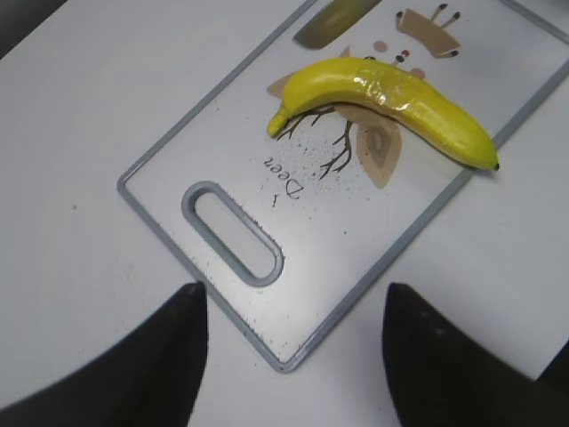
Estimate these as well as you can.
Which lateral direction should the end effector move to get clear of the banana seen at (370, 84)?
left
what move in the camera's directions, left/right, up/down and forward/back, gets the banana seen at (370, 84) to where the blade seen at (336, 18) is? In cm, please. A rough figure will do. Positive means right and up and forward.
[-2, +8, +6]
